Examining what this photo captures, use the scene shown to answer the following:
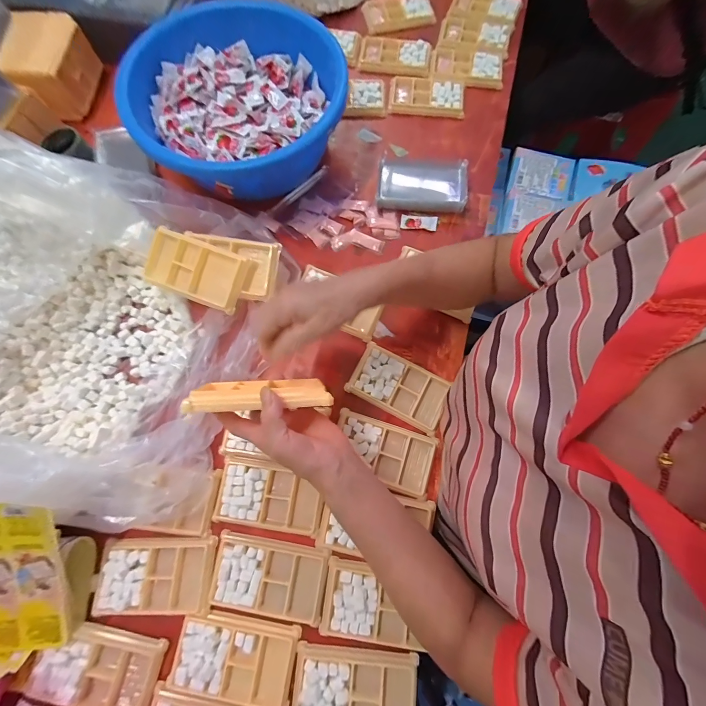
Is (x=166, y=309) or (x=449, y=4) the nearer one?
(x=166, y=309)

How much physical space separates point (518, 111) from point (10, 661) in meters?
1.49

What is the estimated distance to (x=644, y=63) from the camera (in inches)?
29.82

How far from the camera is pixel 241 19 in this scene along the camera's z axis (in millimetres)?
498

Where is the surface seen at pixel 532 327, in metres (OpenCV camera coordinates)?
(0.148, -0.021, 0.257)

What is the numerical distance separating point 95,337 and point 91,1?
22.90 inches

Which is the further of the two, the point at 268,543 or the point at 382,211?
the point at 382,211

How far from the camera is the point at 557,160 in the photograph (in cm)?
70.1

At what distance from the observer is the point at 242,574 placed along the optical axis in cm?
37.8

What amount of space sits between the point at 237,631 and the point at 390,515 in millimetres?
243

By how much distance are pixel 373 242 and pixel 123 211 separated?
0.35 metres

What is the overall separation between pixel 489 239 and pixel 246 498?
438 mm

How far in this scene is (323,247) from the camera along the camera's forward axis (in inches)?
19.87

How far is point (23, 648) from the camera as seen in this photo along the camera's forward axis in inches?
13.36

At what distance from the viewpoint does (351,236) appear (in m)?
0.51

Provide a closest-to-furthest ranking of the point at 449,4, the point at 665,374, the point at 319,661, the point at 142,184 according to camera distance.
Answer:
the point at 665,374, the point at 319,661, the point at 142,184, the point at 449,4

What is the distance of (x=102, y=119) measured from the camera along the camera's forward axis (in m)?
0.61

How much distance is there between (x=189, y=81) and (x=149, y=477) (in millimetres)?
593

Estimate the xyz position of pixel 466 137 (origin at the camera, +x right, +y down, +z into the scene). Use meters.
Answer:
(0.203, -0.387, 0.562)

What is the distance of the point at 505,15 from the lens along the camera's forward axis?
2.034ft

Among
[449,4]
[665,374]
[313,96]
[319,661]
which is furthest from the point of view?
[449,4]

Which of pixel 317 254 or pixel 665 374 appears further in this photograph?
pixel 317 254

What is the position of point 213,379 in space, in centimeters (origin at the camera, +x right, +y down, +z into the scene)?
(-18.8, 3.6, 42.2)
